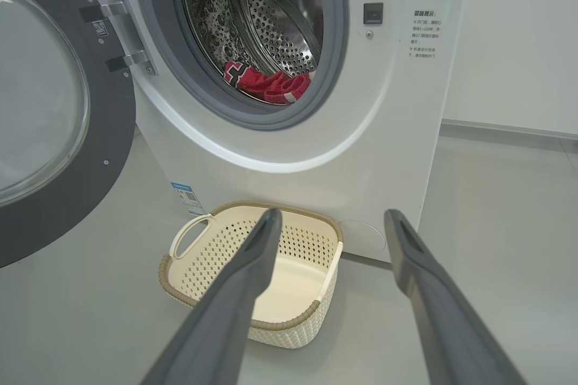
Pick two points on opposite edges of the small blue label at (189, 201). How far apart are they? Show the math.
Real span ≈ 8.7 cm
Opposite edges: (180, 184), (198, 215)
Span in pixels = sqrt((198 - 180)^2 + (215 - 184)^2) = 36 px
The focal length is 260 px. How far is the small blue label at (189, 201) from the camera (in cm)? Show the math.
Distance from the camera = focal length * real span / span in pixels = 260 * 8.7 / 36 = 62.8 cm
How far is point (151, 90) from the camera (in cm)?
45.3
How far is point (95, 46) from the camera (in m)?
0.354
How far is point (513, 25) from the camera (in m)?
0.652
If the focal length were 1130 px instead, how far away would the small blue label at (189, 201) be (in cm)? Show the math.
Distance from the camera = focal length * real span / span in pixels = 1130 * 8.7 / 36 = 273.1 cm
